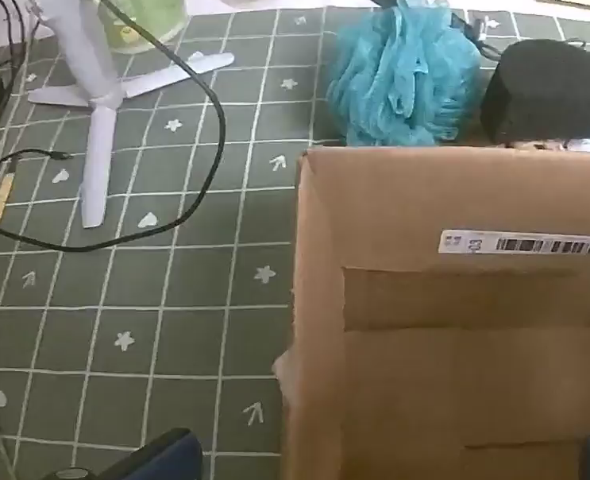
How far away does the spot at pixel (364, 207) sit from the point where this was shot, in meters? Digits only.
0.265
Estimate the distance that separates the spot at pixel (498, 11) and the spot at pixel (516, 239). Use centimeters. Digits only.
38.8
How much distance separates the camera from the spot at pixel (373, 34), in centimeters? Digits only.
38.4
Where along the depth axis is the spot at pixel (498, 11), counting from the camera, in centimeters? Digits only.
55.7
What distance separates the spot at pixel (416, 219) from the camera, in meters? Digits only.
0.270
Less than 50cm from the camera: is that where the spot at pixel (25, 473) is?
yes
